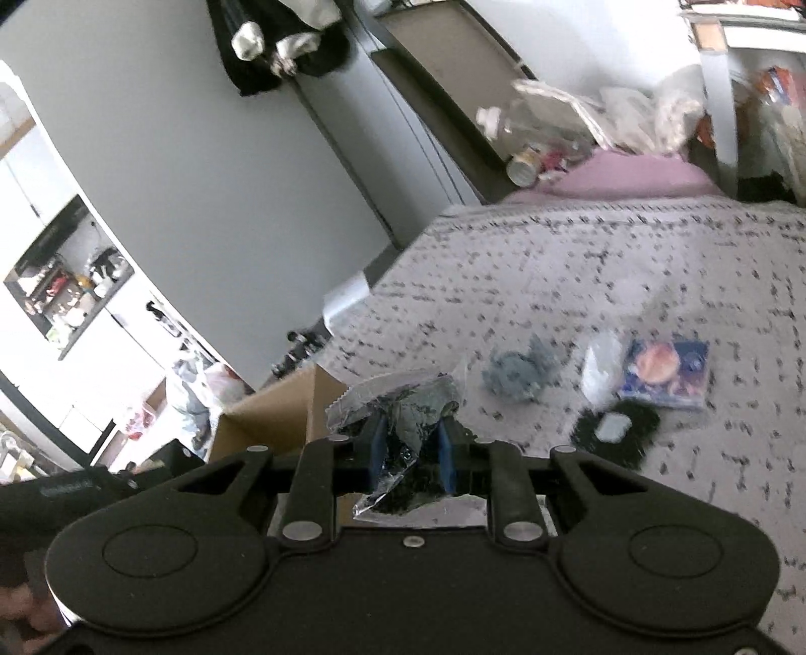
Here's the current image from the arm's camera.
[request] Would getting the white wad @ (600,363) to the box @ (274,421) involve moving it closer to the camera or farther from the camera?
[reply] farther
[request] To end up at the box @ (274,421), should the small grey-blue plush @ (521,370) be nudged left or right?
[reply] left
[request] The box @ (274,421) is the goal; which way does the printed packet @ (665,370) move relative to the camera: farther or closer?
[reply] farther
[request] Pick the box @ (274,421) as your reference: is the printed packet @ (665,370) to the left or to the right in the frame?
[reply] right
